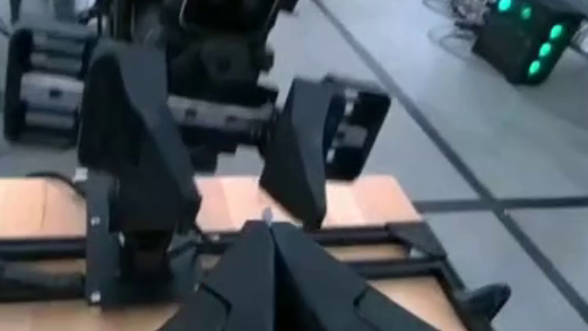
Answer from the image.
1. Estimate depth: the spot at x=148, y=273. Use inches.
Maybe 20.9 in.
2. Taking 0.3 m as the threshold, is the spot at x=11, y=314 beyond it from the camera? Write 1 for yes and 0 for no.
1
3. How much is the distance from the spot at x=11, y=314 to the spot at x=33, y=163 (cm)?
Close to 144.6 cm.
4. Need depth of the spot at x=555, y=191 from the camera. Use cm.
Somewhere near 251.8 cm.
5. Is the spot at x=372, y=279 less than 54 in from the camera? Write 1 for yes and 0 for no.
1
